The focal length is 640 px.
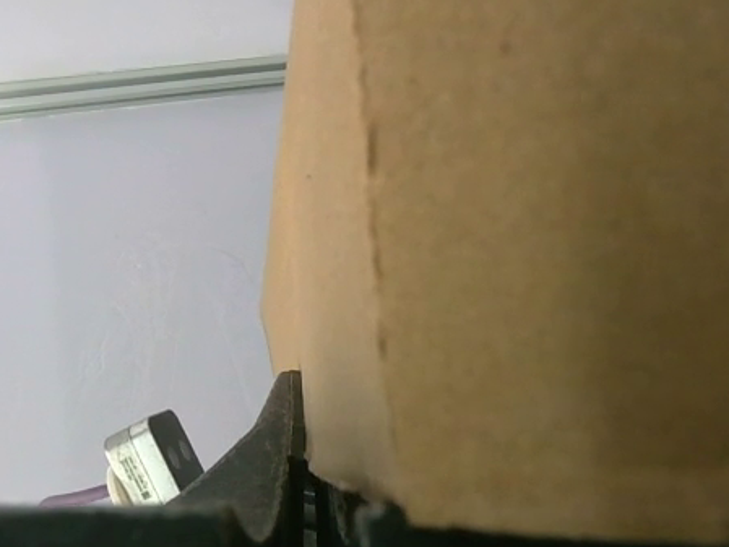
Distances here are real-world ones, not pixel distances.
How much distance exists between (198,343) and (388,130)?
25.88 inches

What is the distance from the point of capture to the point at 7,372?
64.6 cm

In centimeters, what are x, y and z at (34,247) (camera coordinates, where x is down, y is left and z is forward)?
(-2.9, 36.5, 68.1)

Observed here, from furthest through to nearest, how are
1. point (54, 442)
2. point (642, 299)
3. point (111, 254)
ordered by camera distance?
point (111, 254), point (54, 442), point (642, 299)

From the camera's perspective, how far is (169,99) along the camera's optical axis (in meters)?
0.745

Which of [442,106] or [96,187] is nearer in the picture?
[442,106]

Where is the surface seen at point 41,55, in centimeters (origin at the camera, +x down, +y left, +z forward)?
(-23.3, 34.5, 66.5)

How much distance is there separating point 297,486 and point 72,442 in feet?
2.137

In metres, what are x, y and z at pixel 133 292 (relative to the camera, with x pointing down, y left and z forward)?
(0.021, 0.256, 0.688)

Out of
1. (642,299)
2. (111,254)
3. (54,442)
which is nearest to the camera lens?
(642,299)

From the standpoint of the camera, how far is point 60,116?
2.361 ft

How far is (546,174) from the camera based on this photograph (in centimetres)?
6.0

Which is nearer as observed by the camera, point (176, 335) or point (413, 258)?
point (413, 258)

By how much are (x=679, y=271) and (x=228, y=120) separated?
745 mm

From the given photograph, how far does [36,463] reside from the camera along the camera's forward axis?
2.067 feet

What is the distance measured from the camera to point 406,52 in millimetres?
65

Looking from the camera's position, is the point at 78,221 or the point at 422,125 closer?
the point at 422,125

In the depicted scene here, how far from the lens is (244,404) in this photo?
0.681m

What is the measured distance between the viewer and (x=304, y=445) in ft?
0.332

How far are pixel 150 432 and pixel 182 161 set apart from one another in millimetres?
517

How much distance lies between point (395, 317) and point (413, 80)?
2.3cm

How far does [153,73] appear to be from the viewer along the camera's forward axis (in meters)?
0.726

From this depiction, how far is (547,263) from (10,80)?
0.786 metres
